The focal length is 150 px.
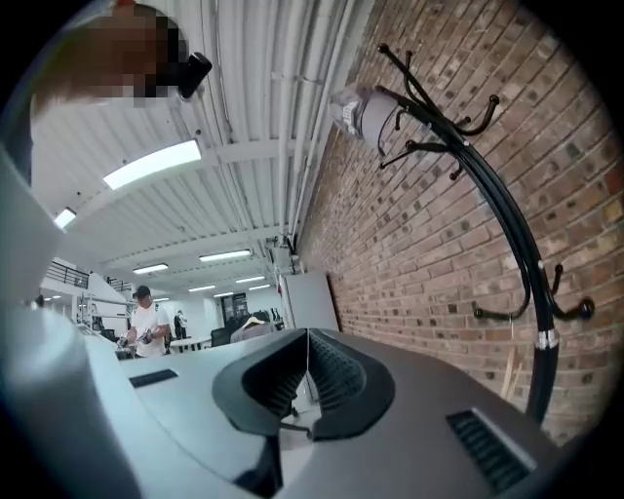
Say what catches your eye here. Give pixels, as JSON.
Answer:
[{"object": "person", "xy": [148, 321]}, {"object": "coat stand", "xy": [517, 244]}, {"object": "cap", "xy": [363, 115]}]

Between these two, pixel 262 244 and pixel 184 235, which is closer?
pixel 184 235

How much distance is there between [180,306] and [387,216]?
592.9cm

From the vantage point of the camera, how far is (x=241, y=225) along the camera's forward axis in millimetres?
2905

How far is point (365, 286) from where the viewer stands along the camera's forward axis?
1135 mm

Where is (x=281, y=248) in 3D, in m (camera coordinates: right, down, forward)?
(-0.718, -0.101, 3.567)

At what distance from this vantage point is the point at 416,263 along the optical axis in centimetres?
65.5

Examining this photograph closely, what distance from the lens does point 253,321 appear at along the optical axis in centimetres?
136.5

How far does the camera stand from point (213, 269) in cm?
388.3

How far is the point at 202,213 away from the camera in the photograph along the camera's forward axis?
225.4cm

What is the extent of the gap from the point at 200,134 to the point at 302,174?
1262 millimetres

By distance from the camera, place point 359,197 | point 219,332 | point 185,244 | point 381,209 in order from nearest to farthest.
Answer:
point 381,209 < point 359,197 < point 219,332 < point 185,244

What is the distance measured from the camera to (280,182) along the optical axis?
1688mm

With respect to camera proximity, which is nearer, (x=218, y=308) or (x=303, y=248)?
(x=303, y=248)

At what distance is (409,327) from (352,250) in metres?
0.738

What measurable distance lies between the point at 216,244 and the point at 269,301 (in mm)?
2434

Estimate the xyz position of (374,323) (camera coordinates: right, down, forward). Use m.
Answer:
(0.503, 0.556, 1.041)

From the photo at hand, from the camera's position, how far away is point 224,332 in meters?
2.480
